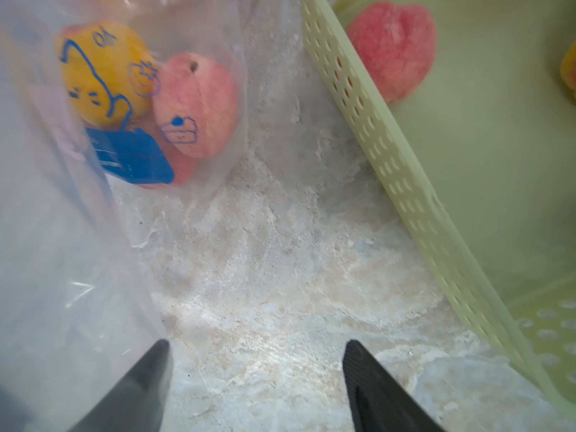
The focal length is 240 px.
### I want to know how far the basket at pixel column 397, row 168 is from the camera. [millimeters] Answer in a sentence.
The depth is 168 millimetres.

### Checking: how far is the spot at pixel column 36, row 207 from my camera right now in millimeters? Tell me briefly.
Maybe 247 millimetres.

### Need depth of the spot at pixel column 215, row 256 from the camera. [millimeters] Answer in a sentence.
It's roughly 235 millimetres from the lens.

### For the log: distance between the spot at pixel column 544, row 162 and the basket at pixel column 397, row 168 in millimeters? Tell me briefly.
Roughly 151 millimetres in a straight line.

### Measure the spot at pixel column 331, row 166 to the spot at pixel column 36, row 207, straight line. [millimeters] Tell me briefly.
About 332 millimetres, straight-line.

### From the spot at pixel column 219, row 284, how far is the spot at pixel column 114, row 313 in millimeters? Tell me briefly.
121 millimetres

